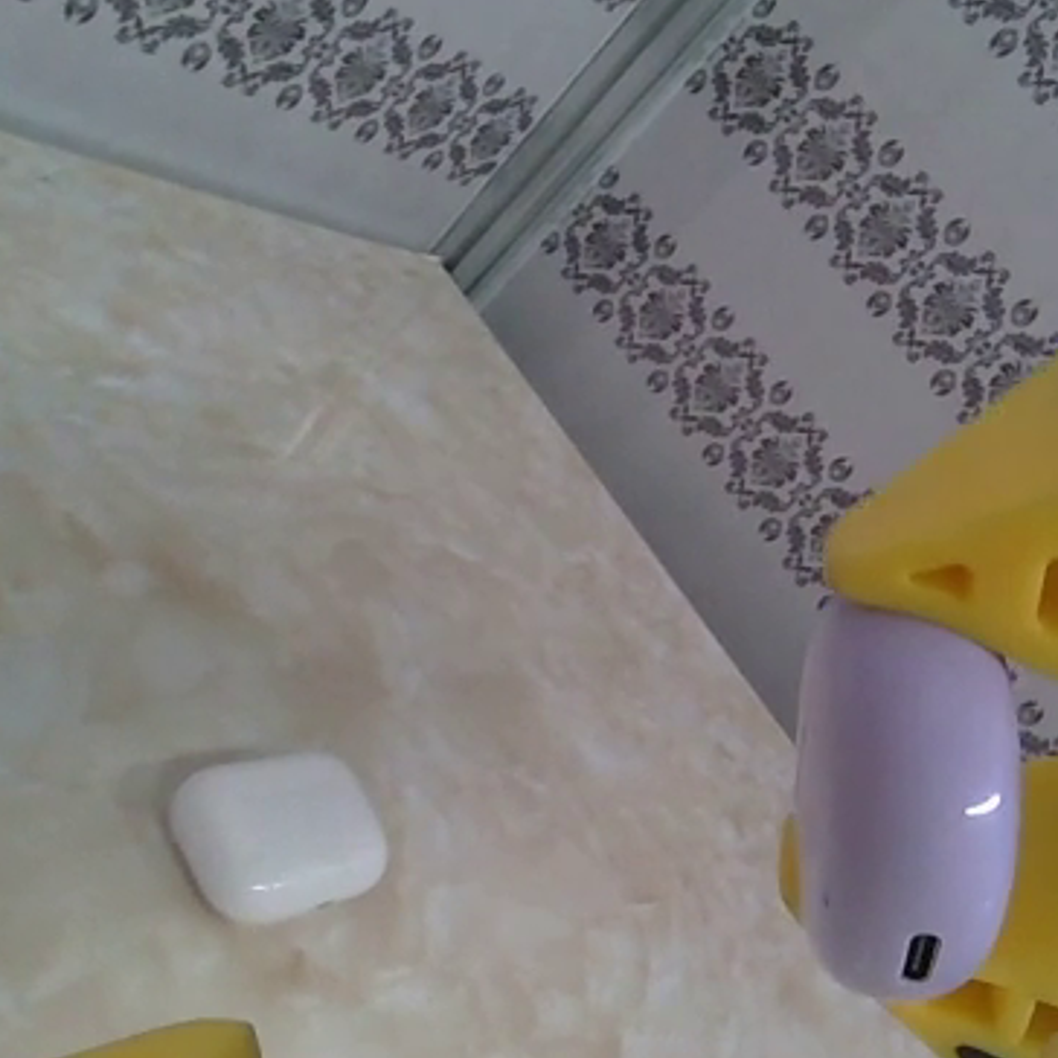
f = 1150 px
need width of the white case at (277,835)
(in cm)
~5.5 cm
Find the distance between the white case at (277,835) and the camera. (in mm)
~297 mm
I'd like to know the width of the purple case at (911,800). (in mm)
~23 mm
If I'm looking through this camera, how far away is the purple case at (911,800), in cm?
~11.3 cm
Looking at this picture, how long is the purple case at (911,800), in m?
~0.040 m
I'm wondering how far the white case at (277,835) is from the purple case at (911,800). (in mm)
~222 mm
